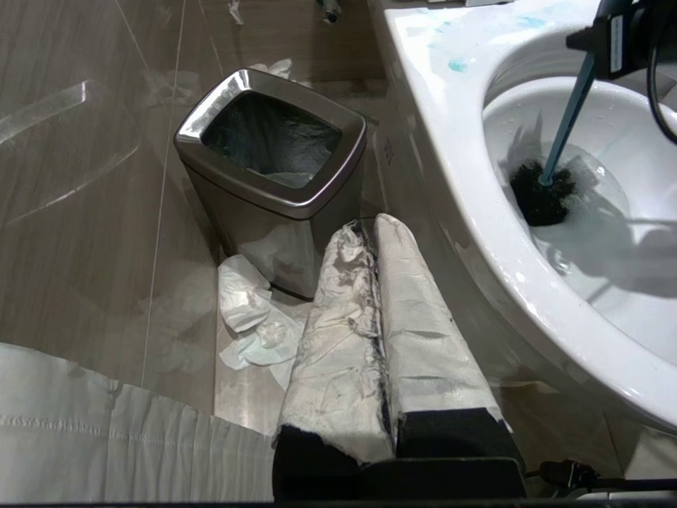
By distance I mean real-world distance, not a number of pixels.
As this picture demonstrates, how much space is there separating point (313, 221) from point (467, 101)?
230 millimetres

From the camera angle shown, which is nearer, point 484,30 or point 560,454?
point 484,30

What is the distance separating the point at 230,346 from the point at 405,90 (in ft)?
1.660

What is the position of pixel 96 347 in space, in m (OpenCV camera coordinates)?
(-0.216, 0.084, 0.407)

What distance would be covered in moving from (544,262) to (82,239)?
394 millimetres

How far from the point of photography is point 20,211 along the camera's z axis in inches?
12.78

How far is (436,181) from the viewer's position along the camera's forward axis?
0.444 metres

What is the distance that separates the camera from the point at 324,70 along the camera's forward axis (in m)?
1.096

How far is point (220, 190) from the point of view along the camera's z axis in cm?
61.2

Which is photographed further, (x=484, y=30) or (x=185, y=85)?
(x=185, y=85)

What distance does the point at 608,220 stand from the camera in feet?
1.936

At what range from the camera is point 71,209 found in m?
0.387

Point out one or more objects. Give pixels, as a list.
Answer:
- toilet brush (560, 133)
- waste bin (271, 166)

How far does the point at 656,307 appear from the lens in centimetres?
50.6

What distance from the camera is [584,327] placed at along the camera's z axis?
359 millimetres

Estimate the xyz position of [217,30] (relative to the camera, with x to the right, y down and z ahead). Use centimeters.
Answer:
(-24.8, -45.7, 94.8)

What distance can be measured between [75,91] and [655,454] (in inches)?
35.37

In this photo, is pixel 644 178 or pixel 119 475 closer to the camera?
pixel 119 475
